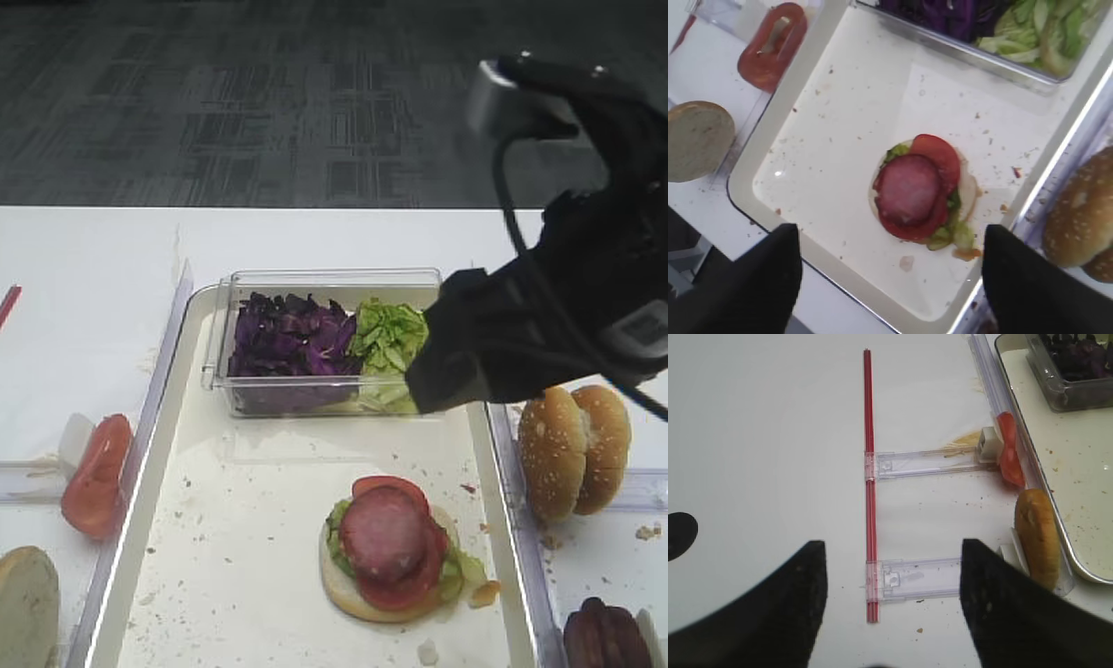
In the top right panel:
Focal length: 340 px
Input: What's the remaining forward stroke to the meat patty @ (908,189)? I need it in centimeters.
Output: Estimated 14.0 cm.
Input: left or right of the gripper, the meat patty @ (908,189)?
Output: Right, that's it.
